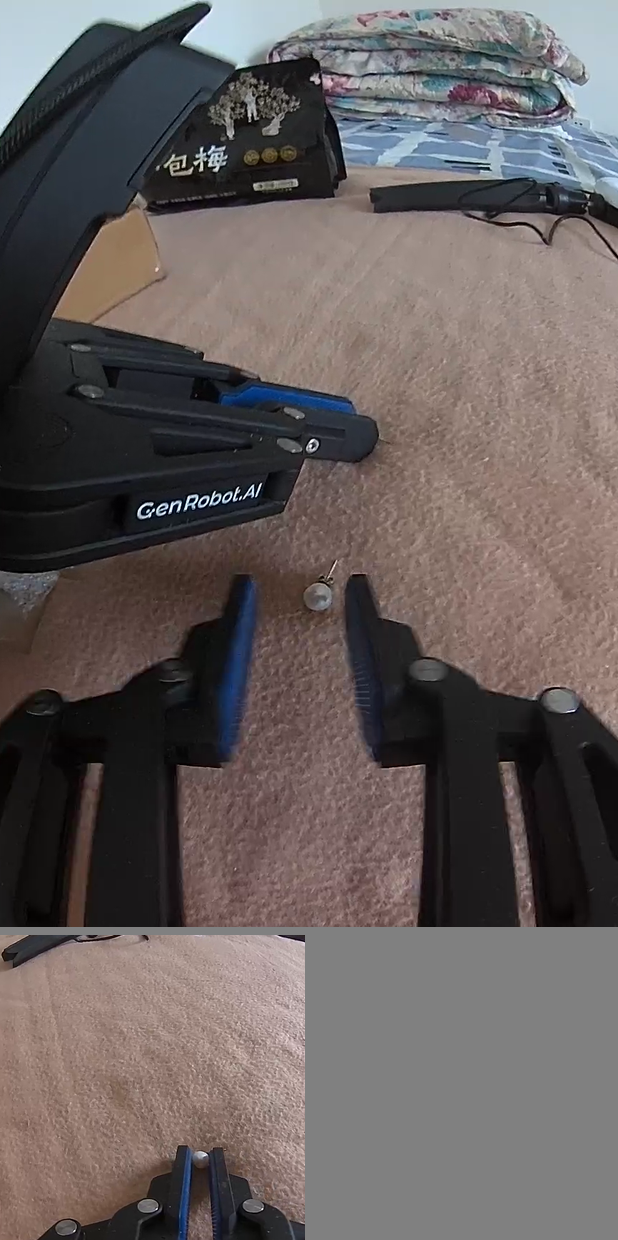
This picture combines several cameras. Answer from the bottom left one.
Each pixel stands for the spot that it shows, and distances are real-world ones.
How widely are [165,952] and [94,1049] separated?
0.146m

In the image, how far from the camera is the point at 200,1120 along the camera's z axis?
0.133 meters

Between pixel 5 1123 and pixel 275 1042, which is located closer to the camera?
pixel 5 1123

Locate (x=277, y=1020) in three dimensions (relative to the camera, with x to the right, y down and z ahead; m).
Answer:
(0.095, -0.053, 0.183)

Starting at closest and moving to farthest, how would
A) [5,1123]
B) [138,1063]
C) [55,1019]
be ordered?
[5,1123]
[138,1063]
[55,1019]

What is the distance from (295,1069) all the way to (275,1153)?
66 millimetres

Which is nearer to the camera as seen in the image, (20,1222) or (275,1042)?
(20,1222)

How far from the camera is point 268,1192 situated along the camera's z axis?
0.359 ft

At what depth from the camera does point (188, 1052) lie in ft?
0.527

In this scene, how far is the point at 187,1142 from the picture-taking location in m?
0.126

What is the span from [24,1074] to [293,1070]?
0.171 meters

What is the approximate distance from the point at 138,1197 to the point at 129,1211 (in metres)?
0.035

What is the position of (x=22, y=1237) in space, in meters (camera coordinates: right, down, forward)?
(-0.063, 0.067, 0.096)

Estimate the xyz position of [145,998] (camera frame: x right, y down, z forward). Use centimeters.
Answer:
(-0.7, -6.7, 19.2)

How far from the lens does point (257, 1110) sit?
0.448 ft

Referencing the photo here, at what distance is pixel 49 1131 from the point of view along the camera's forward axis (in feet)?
0.421

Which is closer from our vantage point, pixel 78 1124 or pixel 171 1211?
pixel 171 1211

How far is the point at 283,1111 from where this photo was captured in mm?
136

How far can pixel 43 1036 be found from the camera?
0.552ft

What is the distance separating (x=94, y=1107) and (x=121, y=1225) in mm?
76

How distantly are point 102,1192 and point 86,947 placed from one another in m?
0.242

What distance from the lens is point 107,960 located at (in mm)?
229

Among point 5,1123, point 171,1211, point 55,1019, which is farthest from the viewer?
point 55,1019
